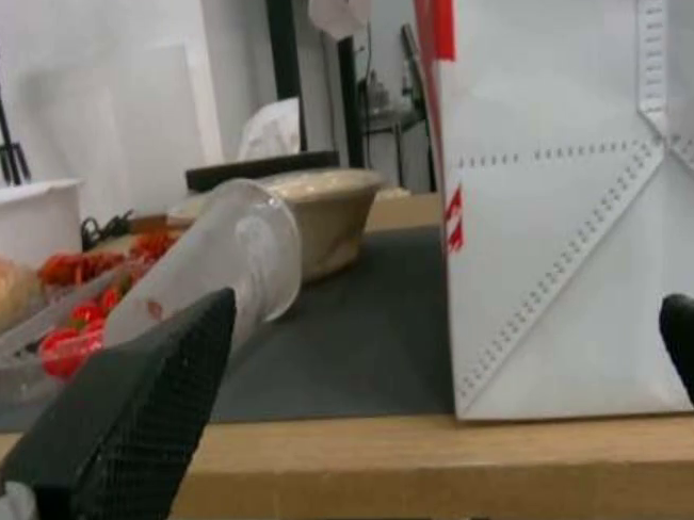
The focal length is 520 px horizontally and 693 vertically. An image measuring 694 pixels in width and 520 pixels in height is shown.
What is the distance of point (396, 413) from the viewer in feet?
0.821

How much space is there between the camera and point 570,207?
205 mm

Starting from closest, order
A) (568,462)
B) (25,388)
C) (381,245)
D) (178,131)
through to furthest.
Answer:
1. (568,462)
2. (25,388)
3. (381,245)
4. (178,131)

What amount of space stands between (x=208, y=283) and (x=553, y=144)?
202 mm

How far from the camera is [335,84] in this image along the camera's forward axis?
58.33 inches

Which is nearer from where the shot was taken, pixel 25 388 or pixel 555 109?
pixel 555 109

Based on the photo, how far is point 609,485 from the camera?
0.614 ft

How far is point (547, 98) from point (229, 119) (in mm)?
812

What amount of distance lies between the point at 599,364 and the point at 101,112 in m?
0.954

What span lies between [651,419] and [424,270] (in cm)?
26.4

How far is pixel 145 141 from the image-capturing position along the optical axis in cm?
93.0

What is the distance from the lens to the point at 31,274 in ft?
1.814

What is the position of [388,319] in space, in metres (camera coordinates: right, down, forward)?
(0.030, 0.032, 0.366)

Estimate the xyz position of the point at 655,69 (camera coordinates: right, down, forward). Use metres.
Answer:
(0.120, -0.056, 0.191)

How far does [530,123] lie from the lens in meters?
0.204

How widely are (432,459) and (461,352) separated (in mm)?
37

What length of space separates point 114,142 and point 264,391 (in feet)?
2.593

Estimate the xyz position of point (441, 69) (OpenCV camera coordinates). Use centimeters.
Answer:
(3.9, -5.8, 20.9)

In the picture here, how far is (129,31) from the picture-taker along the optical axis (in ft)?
3.013

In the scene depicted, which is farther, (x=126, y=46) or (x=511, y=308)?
(x=126, y=46)

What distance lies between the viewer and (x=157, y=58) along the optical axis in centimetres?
88.4

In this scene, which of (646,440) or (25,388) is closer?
(646,440)

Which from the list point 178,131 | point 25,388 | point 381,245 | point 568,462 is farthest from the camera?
point 178,131
